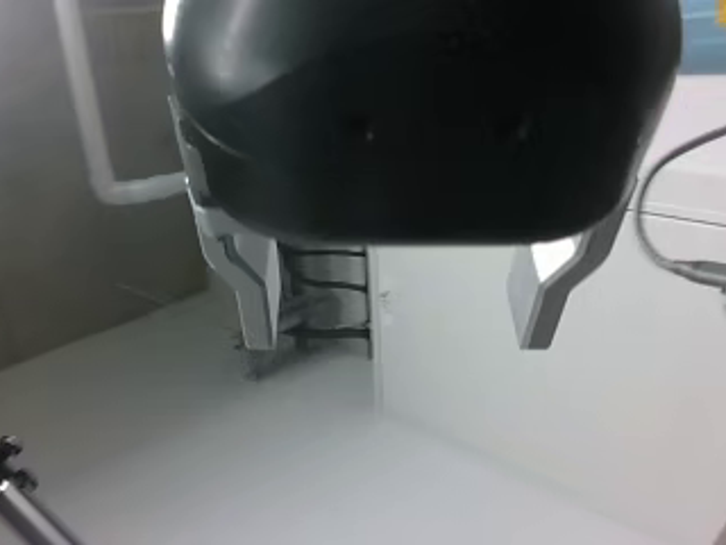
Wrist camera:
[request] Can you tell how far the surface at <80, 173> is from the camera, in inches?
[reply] 92.6 in
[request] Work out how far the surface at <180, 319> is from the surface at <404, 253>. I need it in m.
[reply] 1.188 m
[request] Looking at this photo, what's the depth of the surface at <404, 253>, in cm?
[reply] 169.2 cm
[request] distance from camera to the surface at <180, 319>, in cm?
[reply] 255.6 cm
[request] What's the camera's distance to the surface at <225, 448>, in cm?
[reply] 180.2 cm
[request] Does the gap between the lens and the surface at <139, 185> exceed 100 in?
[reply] no
